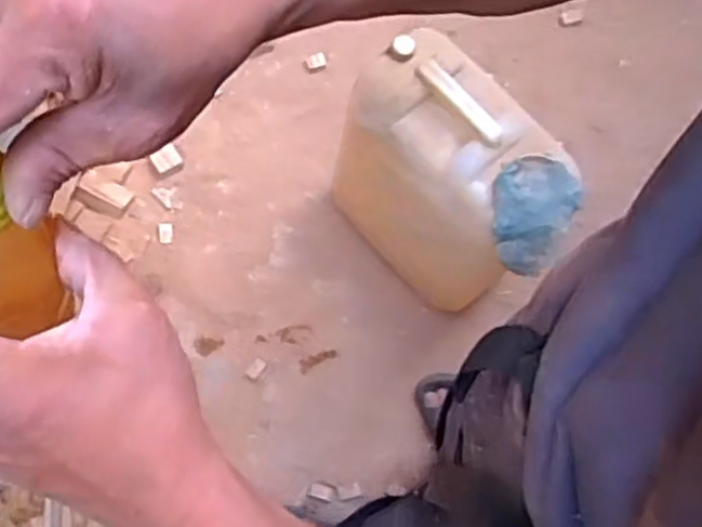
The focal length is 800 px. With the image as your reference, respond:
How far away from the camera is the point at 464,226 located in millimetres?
1161

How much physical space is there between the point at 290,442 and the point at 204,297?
32.1 cm

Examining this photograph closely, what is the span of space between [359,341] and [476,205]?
0.467 m

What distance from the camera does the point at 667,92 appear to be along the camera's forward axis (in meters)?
1.590

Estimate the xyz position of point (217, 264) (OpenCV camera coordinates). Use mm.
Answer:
(-259, 2, 1537)

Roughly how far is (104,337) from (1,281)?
6.0 centimetres

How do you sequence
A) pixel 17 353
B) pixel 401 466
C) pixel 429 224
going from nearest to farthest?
pixel 17 353 → pixel 429 224 → pixel 401 466

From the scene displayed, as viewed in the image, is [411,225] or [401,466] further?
[401,466]

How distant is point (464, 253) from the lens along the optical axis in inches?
48.10

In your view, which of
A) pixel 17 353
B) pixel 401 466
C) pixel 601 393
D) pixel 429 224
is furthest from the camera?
pixel 401 466

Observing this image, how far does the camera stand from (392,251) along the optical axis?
56.88 inches

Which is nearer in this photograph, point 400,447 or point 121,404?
point 121,404

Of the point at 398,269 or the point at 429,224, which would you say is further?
the point at 398,269

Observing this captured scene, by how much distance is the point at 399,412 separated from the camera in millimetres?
1484

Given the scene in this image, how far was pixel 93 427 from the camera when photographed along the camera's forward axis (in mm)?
279

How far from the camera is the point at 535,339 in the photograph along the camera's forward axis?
452 millimetres

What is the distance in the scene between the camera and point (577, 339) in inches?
14.51

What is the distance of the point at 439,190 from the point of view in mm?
1151

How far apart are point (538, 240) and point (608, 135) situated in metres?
0.612

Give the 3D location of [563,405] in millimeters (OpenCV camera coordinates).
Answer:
(94, 63, 367)

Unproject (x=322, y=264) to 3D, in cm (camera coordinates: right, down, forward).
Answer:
(-5.5, 0.2, 151.6)

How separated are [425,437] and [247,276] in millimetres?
448

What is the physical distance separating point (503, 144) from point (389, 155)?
0.161 metres
